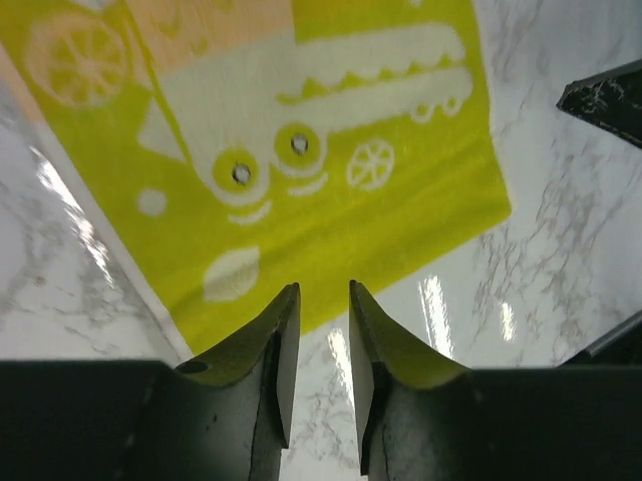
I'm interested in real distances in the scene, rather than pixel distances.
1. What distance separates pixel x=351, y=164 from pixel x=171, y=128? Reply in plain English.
They're about 9.9 cm apart.
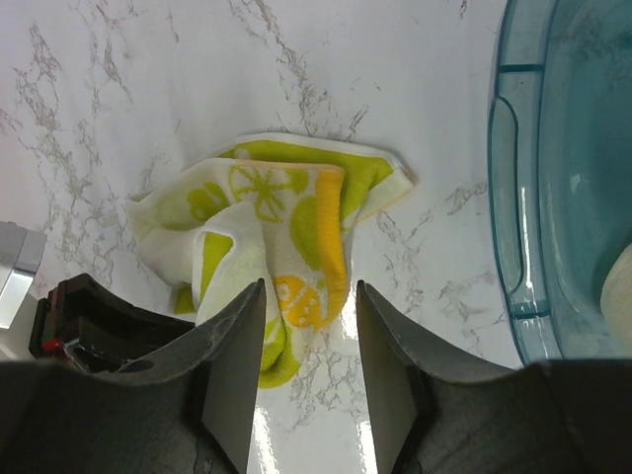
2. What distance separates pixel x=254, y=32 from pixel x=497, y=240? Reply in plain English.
They're about 21.3 cm apart.
